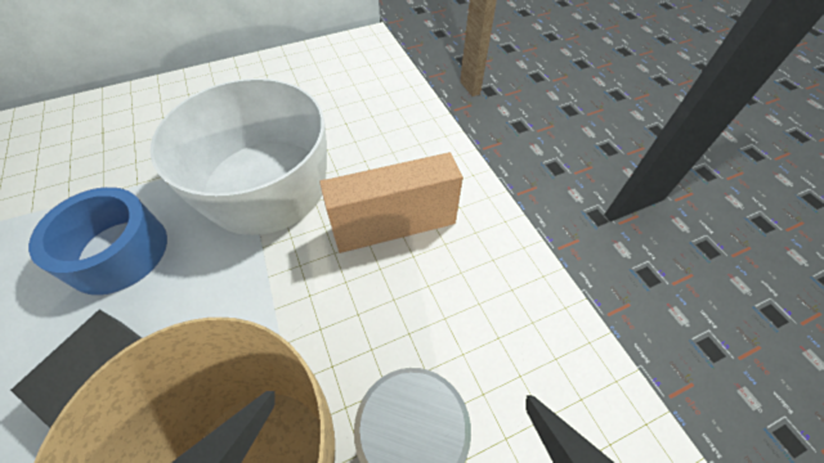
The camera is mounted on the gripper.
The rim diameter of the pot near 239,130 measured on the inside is 164mm.
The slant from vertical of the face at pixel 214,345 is 5°.
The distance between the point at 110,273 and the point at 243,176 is 168mm.
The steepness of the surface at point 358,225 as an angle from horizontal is 90°.
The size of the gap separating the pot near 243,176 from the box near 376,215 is 21mm.
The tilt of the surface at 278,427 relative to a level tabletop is 0°.
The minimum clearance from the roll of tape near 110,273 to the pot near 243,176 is 35mm.
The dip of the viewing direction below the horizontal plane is 56°.
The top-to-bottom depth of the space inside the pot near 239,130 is 83mm.
